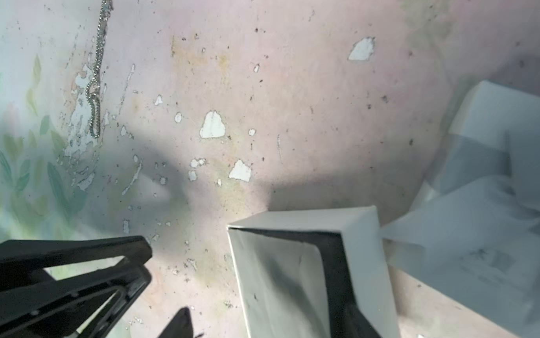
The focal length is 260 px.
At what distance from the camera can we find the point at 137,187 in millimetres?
221

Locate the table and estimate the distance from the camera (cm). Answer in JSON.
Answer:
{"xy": [288, 85], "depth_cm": 15.3}

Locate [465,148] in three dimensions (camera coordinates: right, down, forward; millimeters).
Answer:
(74, -7, 104)

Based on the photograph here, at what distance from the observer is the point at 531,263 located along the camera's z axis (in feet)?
0.305

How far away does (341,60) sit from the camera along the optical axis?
13.9cm

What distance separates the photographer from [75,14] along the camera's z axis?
0.238 m

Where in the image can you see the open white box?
[272,290]

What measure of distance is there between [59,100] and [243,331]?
27.0 centimetres

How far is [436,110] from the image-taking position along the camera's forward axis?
12.3cm

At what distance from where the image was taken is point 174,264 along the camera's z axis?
209mm

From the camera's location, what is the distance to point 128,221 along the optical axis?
23.0cm

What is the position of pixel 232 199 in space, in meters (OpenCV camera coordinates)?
(-0.025, 0.019, 0.178)

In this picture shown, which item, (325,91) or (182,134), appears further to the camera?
(182,134)

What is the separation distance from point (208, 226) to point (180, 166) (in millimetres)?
47

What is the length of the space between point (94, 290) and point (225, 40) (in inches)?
5.89

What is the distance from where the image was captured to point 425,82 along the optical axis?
12.4 centimetres

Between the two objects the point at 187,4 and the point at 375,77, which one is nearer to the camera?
the point at 375,77

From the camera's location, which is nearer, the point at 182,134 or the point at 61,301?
the point at 61,301

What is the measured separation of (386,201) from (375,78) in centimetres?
5.7
